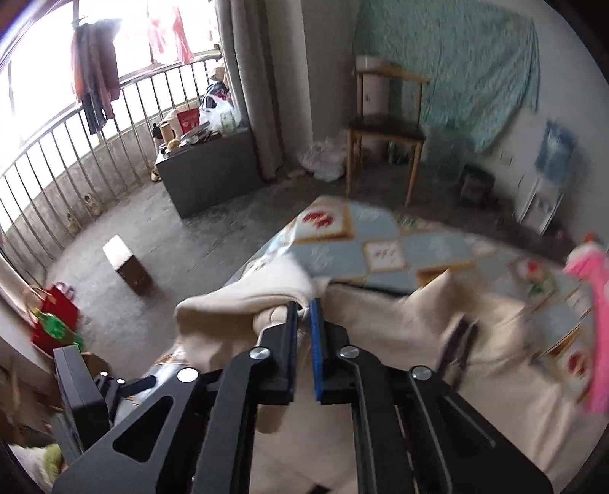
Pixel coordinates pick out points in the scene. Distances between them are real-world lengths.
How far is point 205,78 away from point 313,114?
54.06 inches

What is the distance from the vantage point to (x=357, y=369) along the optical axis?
6.8 centimetres

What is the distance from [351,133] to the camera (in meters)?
1.045

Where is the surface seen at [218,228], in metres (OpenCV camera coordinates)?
(-0.442, -0.122, 1.187)

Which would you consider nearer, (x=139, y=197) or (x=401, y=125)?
(x=401, y=125)

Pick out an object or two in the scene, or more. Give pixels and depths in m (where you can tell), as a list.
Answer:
- red bag (59, 312)
- wooden chair (385, 129): 0.988 m
- brown box (129, 266): 0.857 m
- dark cabinet (209, 179): 1.225 m

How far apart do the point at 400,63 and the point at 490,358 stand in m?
1.780

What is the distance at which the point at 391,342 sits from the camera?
249 mm

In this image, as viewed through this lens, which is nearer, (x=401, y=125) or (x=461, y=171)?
(x=401, y=125)

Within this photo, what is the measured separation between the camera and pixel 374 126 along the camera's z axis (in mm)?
1022

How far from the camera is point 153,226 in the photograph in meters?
1.274

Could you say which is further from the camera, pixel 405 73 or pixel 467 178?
pixel 467 178

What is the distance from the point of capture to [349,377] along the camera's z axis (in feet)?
0.231

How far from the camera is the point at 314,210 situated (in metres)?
0.447

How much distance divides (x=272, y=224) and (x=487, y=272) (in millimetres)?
998

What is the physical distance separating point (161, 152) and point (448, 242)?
1.388 m

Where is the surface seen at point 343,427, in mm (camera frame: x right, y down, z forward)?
(42, 174, 181)

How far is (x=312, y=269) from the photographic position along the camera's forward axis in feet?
1.123
